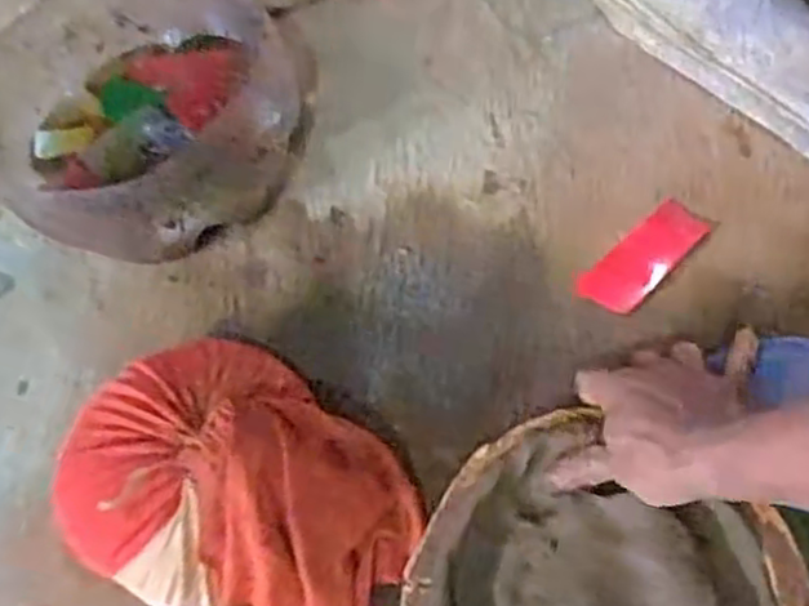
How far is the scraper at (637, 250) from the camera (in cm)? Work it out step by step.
Edge pixels: (689, 210), (595, 304)
Physical span ~ 10.2 cm
Span in pixels = sqrt((689 - 595)**2 + (304 - 210)**2) = 133 px
Focal length ~ 900 px
Depth = focal length * physical span / span in pixels = 900 * 10.2 / 133 = 69.0 cm
